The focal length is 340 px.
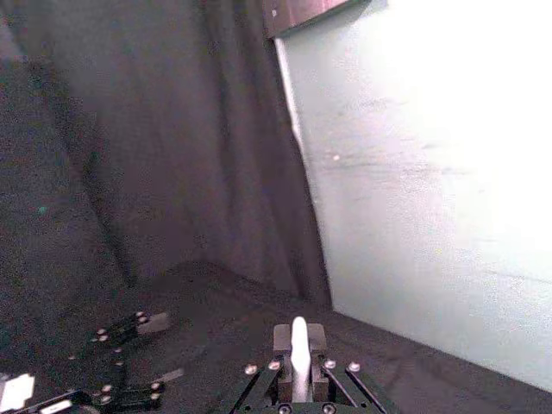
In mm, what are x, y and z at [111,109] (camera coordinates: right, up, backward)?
(-341, 204, -703)

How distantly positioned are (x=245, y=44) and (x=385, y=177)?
17.22 inches

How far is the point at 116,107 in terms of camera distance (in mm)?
706

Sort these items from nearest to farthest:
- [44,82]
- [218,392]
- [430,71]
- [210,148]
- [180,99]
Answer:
[218,392] < [430,71] < [44,82] < [180,99] < [210,148]

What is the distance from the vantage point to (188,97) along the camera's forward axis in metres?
0.767

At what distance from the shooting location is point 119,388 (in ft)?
1.027

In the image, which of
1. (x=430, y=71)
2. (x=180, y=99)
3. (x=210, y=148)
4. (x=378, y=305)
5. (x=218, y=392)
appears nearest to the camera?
(x=218, y=392)

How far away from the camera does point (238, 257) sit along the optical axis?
899 millimetres

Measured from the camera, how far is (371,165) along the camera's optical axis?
746 mm

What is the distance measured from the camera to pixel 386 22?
61.6 cm

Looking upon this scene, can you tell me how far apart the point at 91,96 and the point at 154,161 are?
179 millimetres

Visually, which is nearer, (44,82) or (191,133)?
(44,82)

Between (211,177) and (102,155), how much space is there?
0.244 meters

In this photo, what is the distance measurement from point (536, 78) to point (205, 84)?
619mm

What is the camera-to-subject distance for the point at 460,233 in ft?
2.144

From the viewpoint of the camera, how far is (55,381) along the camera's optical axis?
318mm

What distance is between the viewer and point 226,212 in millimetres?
866

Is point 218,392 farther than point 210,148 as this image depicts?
No

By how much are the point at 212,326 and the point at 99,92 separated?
1.688 ft

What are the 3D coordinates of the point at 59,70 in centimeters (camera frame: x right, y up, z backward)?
(-41.3, 26.2, -64.1)

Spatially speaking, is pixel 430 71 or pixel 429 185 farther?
pixel 429 185

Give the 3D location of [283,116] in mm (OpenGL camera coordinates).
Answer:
(19, 220, -822)

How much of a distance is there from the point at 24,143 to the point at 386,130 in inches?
27.51
